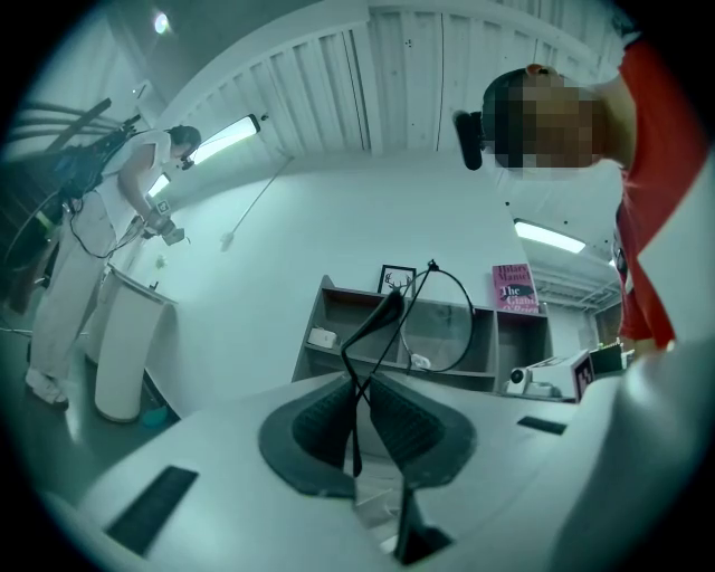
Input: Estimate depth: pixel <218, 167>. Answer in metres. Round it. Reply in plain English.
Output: Pixel <218, 167> sits 1.73 metres from the camera.
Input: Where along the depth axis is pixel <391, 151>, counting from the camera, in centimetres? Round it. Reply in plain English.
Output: Pixel <391, 151> is at a depth of 133 centimetres.
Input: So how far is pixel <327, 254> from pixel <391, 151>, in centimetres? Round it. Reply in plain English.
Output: A string stretched from pixel <327, 254> to pixel <391, 151> would measure 130 centimetres.
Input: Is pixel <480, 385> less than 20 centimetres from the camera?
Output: nope
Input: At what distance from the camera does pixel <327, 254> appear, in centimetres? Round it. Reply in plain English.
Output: Seen from the camera, pixel <327, 254> lies at a depth of 86 centimetres.
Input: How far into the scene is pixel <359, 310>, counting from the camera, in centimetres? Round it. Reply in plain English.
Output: Along the camera's viewing axis, pixel <359, 310> is 67 centimetres out.
